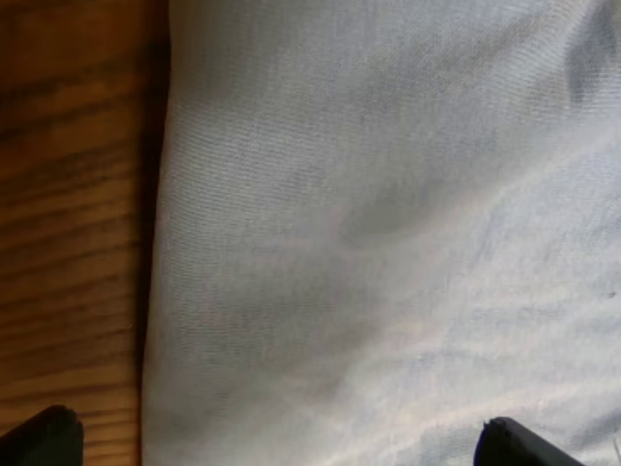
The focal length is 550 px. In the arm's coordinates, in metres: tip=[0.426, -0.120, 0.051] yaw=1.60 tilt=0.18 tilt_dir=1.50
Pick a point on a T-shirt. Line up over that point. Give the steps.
T-shirt: pixel (418, 241)
Spot straight below the gripper: (247, 295)
Error right in the picture ≈ 0.039 m
Error up in the picture ≈ 0.015 m
Picture right, in the arm's axes = (cos(yaw), sin(yaw)) = (cos(1.60), sin(1.60)) = (-0.029, 1.000)
Picture up, in the arm's axes = (-sin(yaw), cos(yaw)) = (-1.000, -0.029)
Move = error right × picture right + error up × picture up = 0.039 × (-0.029, 1.000) + 0.015 × (-1.000, -0.029) = (-0.016, 0.039) m
Target = tip + move = (0.426, -0.120) + (-0.016, 0.039) = (0.410, -0.081) m
Length of the move = √((-0.016)² + 0.039²) = 0.042 m
Already lined up (within 0.02 m)? 0.042 ≥ 0.02, so no
